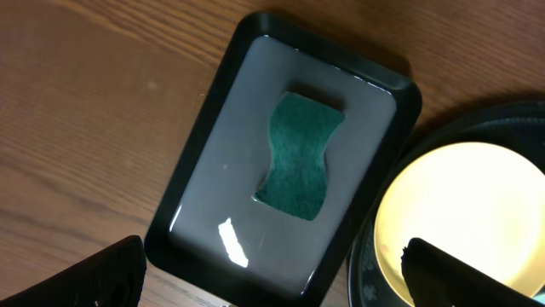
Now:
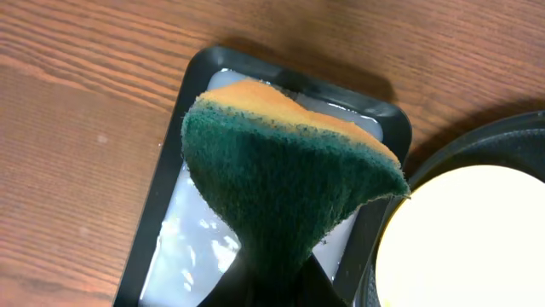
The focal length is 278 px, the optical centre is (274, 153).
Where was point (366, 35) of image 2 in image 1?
[393, 18]
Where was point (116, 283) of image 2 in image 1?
[152, 211]
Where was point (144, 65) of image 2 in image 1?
[195, 24]
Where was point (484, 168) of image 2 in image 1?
[480, 145]
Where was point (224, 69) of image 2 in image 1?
[265, 35]
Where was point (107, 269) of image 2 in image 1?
[145, 198]
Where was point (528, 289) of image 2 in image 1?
[506, 259]
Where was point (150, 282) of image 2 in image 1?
[179, 214]
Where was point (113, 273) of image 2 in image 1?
[150, 202]
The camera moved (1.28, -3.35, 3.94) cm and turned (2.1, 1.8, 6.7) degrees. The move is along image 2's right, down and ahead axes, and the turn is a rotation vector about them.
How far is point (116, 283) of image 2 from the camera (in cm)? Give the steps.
Same point in image 1: (152, 211)
Lens distortion: small
Without the rotation = (152, 211) rotated by (-2.1, -1.8, -6.7) degrees = (149, 237)
Shift in y = 237 - 283 = -46 px
Pixels from centre = 237 - 153 = 84 px
Depth = (focal length * move down - pixels from centre * move ahead) / shift = (278 * (-3.35) - 84 * 3.94) / (-46) = (-931.3 - 330.96) / (-46) = -1262.26 / (-46) = 27.4 cm
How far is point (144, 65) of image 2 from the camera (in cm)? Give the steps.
Same point in image 1: (195, 24)
Lens distortion: small
Without the rotation = (195, 24) rotated by (-2.1, -1.8, -6.7) degrees = (173, 45)
Shift in x = 173 - 144 = 29 px
Pixels from centre = 173 - 274 = -101 px
Depth = (focal length * move right - pixels from centre * move ahead) / shift = (278 * 1.28 - (-101) * 3.94) / 29 = (355.84 - (-397.94)) / 29 = 753.78 / 29 = 26.0 cm
